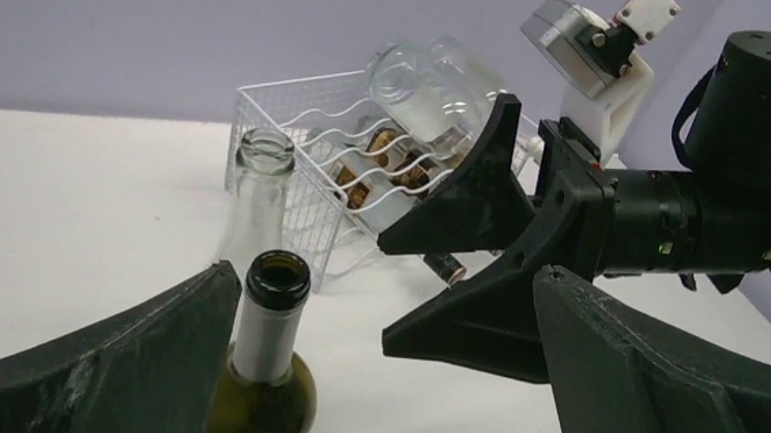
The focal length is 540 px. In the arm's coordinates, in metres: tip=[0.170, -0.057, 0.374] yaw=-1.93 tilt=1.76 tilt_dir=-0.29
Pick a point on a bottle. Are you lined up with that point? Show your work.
Bottle: at (263, 410)
Going straight down, the gripper lands: below the picture
Gap right in the picture ≈ -0.026 m
Gap up in the picture ≈ 0.048 m
Picture right, in the arm's axes = (cos(yaw), sin(yaw)) = (cos(-1.93), sin(-1.93)) = (-0.352, -0.936)
Picture up, in the arm's axes = (-sin(yaw), cos(yaw)) = (0.936, -0.352)
Move = gap right · picture right + gap up · picture up = -0.026 · (-0.352, -0.936) + 0.048 · (0.936, -0.352) = (0.054, 0.007) m
Target = tip + move = (0.170, -0.057) + (0.054, 0.007) = (0.224, -0.050) m
Length of the move = √(0.054² + 0.007²) = 0.054 m
Lined up (within 0.02 m)? 0.054 ≥ 0.02, so no
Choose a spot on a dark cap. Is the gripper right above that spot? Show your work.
Dark cap: at (278, 277)
Going straight down, the gripper lands: below the picture
Gap right in the picture ≈ -0.032 m
Gap up in the picture ≈ 0.065 m
Picture right, in the arm's axes = (cos(yaw), sin(yaw)) = (cos(-1.93), sin(-1.93)) = (-0.352, -0.936)
Picture up, in the arm's axes = (-sin(yaw), cos(yaw)) = (0.936, -0.352)
Move = gap right · picture right + gap up · picture up = -0.032 · (-0.352, -0.936) + 0.065 · (0.936, -0.352) = (0.072, 0.007) m
Target = tip + move = (0.170, -0.057) + (0.072, 0.007) = (0.242, -0.050) m
Length of the move = √(0.072² + 0.007²) = 0.072 m
Lined up (within 0.02 m)? 0.072 ≥ 0.02, so no
